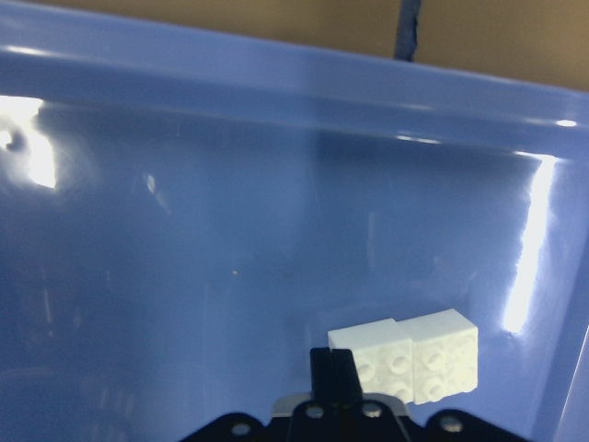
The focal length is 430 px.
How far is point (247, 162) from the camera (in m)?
0.165
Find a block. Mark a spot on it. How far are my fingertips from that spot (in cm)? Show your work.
Where the fingertips would meet: pixel (330, 375), depth ≈ 16.0 cm
Block: pixel (444, 338), depth ≈ 18.6 cm
Forward = object depth − fingertip depth = 18.6 − 16.0 = 2.6 cm
Right of the fingertips ≈ 5.2 cm
Down from the fingertips ≈ -0.7 cm
Distance = √(forward² + right² + down²) = √(2.6² + 5.2² + (-0.7)²) = 5.9 cm
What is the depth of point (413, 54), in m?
0.171
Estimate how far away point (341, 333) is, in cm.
18.9
